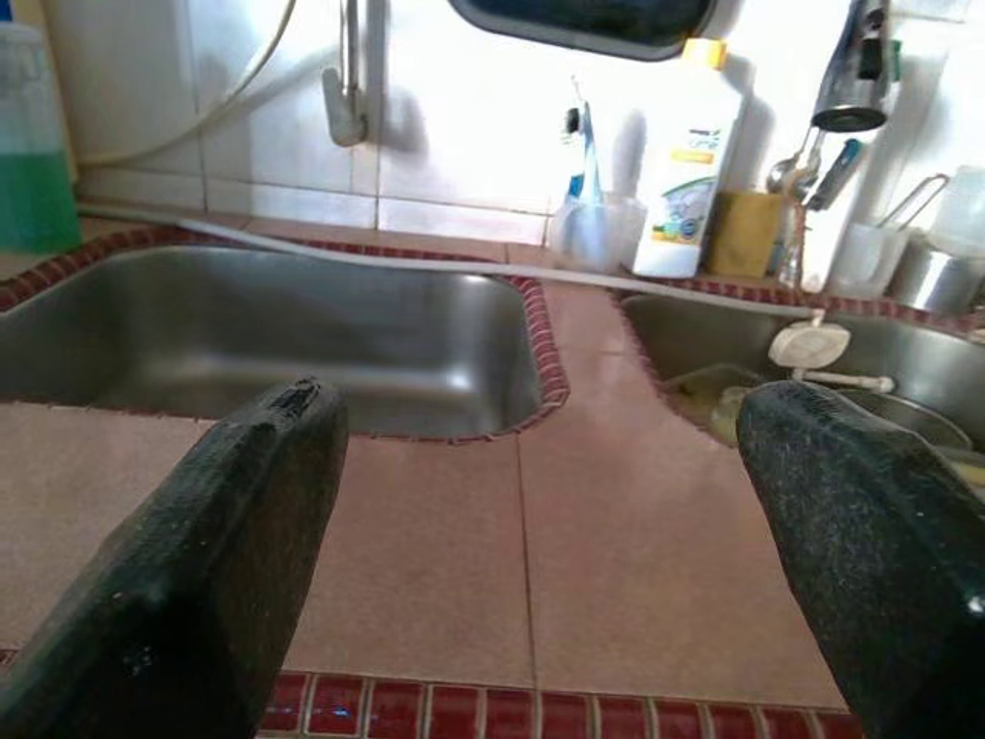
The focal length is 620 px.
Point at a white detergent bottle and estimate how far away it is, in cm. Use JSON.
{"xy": [688, 139], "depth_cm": 59.1}
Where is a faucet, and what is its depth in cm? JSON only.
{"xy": [340, 83], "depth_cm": 57.8}
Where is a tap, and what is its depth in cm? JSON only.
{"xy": [856, 80], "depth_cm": 44.4}
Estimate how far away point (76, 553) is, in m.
0.243
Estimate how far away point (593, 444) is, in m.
0.358
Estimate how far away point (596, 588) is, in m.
0.259
